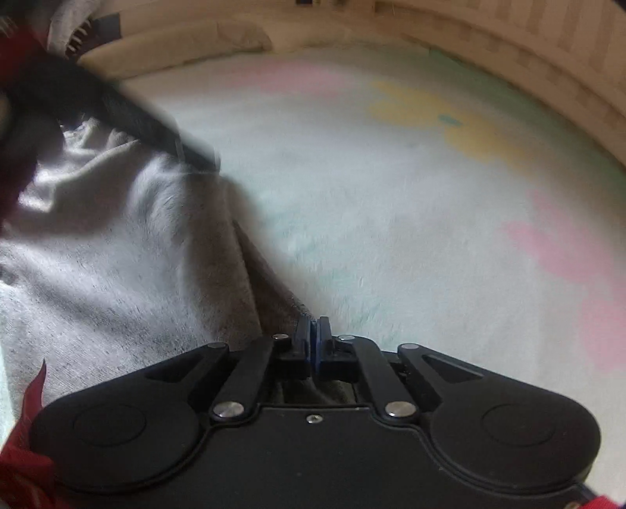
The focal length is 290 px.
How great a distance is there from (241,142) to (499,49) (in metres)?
1.05

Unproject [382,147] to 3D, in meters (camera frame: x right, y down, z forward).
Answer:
(0.072, -0.136, 0.313)

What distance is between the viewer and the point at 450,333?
16.7cm

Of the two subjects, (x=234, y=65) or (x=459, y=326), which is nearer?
(x=459, y=326)

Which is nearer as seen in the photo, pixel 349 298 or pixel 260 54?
pixel 349 298

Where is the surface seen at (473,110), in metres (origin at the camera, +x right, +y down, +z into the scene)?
(0.323, -0.325, 0.488)

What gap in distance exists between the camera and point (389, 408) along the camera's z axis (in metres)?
0.06

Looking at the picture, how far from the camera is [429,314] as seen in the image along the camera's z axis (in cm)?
17.5

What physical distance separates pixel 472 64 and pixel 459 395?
3.927 feet

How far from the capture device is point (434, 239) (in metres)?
0.22

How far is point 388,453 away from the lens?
4.6cm

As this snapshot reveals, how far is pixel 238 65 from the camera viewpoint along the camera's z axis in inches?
20.40

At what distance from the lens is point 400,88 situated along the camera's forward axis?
49.7 centimetres

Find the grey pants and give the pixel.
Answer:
[117, 255]

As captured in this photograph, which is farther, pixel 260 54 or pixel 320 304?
pixel 260 54

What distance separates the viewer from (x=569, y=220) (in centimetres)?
27.8

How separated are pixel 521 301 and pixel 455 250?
6.9cm

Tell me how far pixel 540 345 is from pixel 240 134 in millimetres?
358
